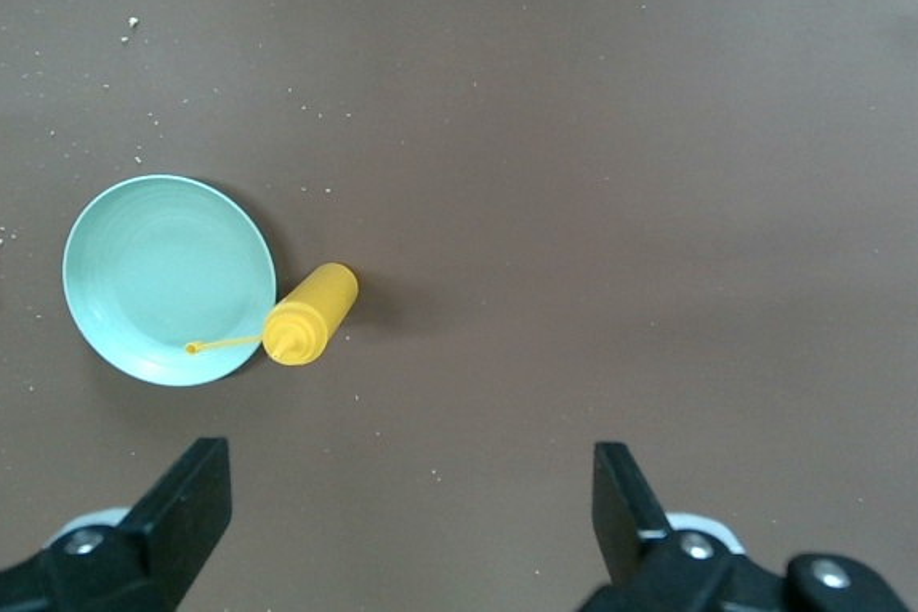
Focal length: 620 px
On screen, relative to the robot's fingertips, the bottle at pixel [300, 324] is higher.
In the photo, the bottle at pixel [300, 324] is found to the left of the gripper.
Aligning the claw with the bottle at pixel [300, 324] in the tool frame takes 98 mm to the left and 37 mm down.
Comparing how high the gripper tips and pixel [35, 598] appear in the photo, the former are higher.
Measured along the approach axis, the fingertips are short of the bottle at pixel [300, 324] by 268 mm.
